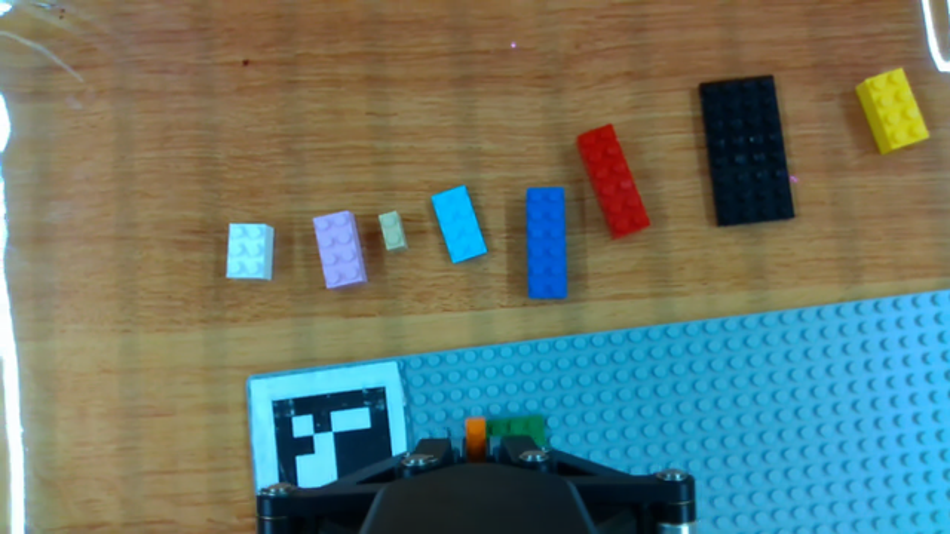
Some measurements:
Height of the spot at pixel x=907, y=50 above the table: 0.0 inches
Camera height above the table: 11.7 inches
